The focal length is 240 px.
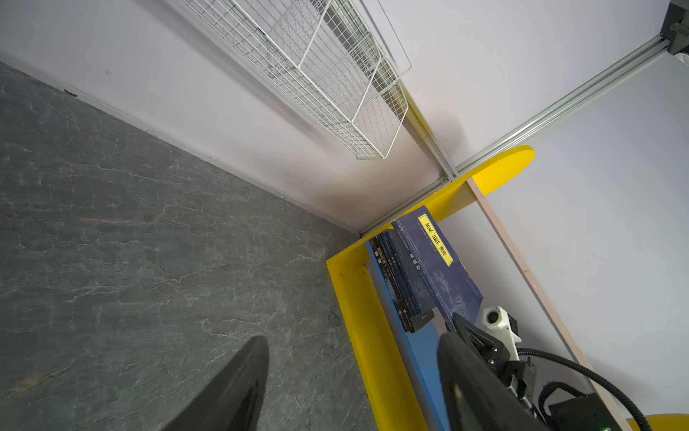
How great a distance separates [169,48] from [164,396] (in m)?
0.465

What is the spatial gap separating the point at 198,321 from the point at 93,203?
0.203 m

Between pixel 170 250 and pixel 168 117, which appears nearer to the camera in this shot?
pixel 170 250

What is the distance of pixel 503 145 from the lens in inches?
29.35

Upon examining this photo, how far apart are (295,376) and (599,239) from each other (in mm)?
745

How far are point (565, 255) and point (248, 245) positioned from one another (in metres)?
0.757

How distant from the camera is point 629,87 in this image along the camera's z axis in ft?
2.036

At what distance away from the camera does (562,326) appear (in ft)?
1.264

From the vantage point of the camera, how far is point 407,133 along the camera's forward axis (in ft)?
2.137

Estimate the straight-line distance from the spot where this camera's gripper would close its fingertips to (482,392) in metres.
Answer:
0.047

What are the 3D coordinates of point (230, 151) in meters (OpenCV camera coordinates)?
(-0.266, -0.129, 0.546)

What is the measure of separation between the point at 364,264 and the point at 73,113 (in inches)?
27.81

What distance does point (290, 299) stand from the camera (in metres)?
0.505

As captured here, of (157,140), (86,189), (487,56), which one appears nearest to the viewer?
(86,189)

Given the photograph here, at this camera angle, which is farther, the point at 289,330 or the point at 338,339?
the point at 338,339

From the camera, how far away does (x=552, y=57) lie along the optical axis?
0.564 m

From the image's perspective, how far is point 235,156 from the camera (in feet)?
1.836

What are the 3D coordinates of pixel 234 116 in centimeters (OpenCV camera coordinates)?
(-23.5, -18.3, 49.6)

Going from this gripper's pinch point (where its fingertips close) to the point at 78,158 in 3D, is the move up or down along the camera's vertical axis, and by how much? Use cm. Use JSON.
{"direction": "up", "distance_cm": 12.1}

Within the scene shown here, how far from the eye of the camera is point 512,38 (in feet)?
1.647

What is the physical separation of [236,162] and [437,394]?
0.646 metres

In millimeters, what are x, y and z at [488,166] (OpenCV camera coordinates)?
(292, -89, 508)

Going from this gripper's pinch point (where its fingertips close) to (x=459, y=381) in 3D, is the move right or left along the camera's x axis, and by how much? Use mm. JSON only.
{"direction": "right", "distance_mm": 34}

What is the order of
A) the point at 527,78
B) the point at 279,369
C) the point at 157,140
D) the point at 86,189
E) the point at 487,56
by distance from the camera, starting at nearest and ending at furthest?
1. the point at 86,189
2. the point at 279,369
3. the point at 157,140
4. the point at 487,56
5. the point at 527,78

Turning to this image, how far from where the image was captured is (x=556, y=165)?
66.5 cm

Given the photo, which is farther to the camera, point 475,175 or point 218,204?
point 475,175

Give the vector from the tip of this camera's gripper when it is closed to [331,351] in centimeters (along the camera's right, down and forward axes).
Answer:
(-3.6, 23.1, 43.2)
